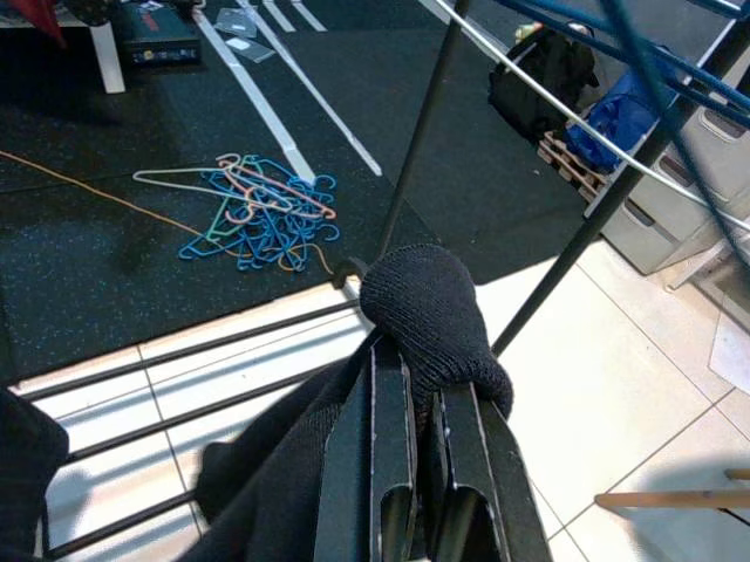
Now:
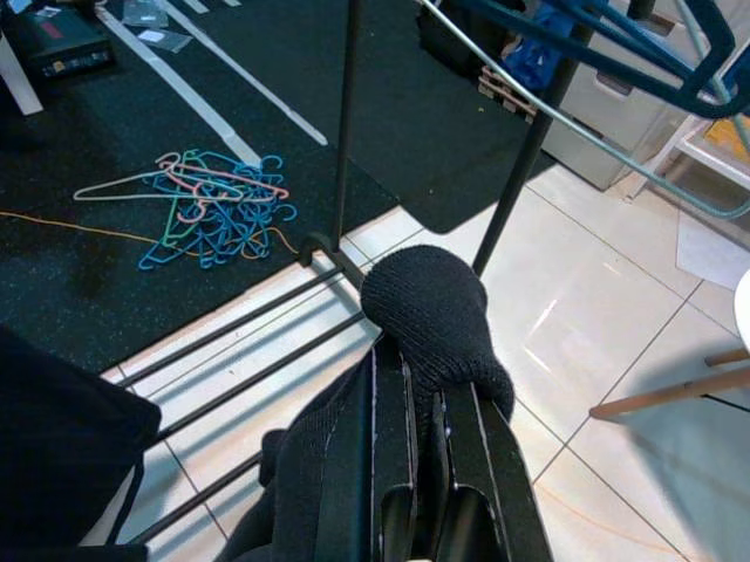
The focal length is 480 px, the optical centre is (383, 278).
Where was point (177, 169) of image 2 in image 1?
[235, 170]
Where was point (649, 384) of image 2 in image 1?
[662, 484]
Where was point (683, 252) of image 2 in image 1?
[718, 354]
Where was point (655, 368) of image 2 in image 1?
[671, 468]
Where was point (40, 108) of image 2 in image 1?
[122, 89]
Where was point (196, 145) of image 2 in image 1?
[257, 151]
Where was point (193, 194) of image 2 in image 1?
[245, 197]
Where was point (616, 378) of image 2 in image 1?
[629, 469]
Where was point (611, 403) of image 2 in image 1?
[618, 494]
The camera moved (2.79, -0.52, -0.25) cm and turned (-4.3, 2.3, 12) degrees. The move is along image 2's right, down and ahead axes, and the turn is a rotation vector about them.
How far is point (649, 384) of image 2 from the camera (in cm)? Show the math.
Same point in image 1: (662, 484)
Lens distortion: small
Without the rotation = (662, 484) rotated by (4.3, -2.3, -12) degrees = (662, 382)
Parallax in x = 662 − 649 = 13 px
Pixels from centre = 662 − 383 = 279 px
Depth = (focal length × move right − pixels from centre × move ahead) / parallax = (480 × 2.79 − 279 × (-0.25)) / 13 = (1339.2 − (-69.75)) / 13 = 1408.95 / 13 = 108.4 cm
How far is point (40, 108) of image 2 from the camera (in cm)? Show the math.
Same point in image 1: (122, 89)
Lens distortion: small
Without the rotation = (122, 89) rotated by (4.3, -2.3, -12) degrees = (49, 106)
Parallax in x = 49 − 40 = 9 px, too small to triangulate
Depth ≈ 124.5 cm
